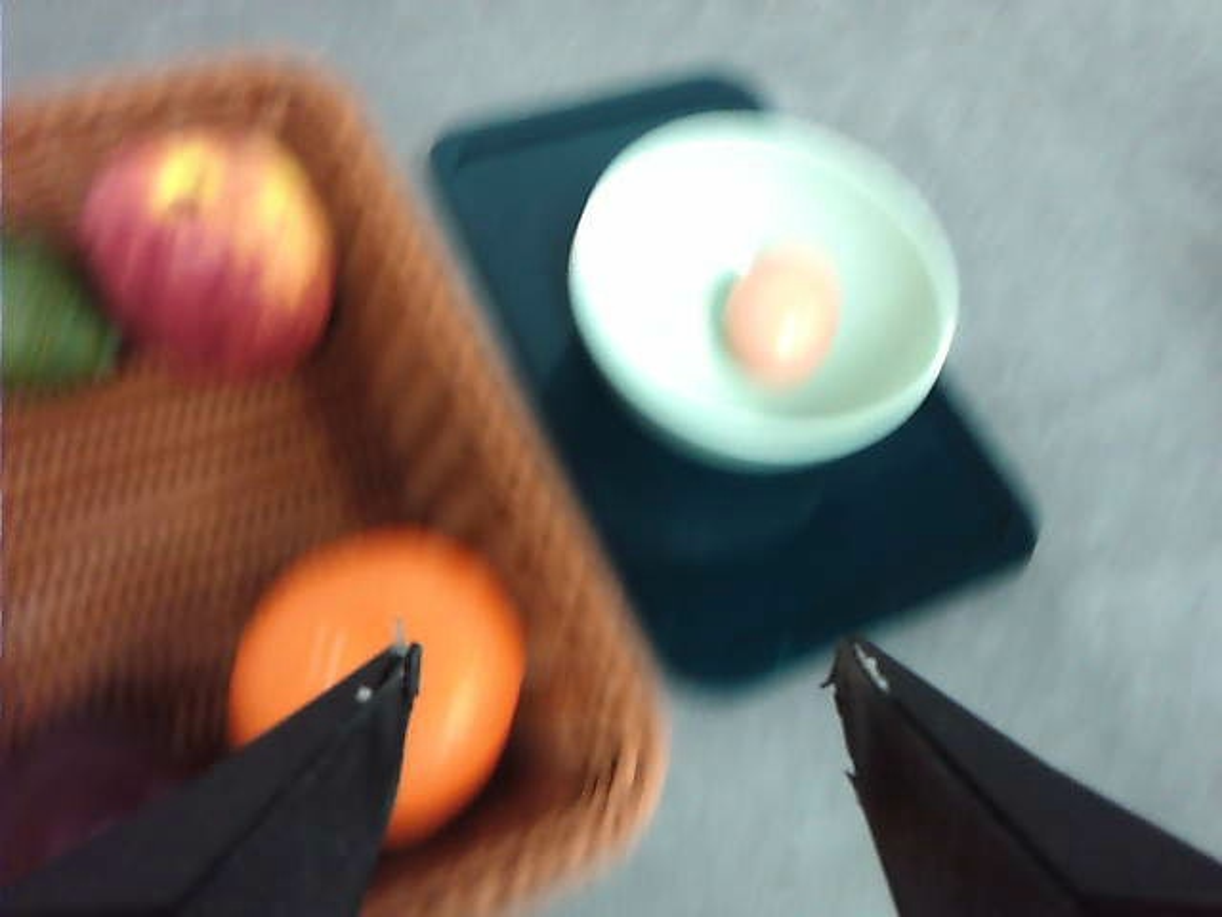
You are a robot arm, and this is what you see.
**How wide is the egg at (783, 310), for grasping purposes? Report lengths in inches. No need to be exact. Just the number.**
2

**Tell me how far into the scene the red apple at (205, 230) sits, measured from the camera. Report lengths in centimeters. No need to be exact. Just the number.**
25

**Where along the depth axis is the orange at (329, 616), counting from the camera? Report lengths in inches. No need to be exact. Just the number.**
9

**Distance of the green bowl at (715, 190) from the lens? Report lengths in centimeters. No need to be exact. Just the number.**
36

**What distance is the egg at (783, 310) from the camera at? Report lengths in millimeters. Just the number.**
356

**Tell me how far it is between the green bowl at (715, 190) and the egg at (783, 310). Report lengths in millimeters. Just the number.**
57

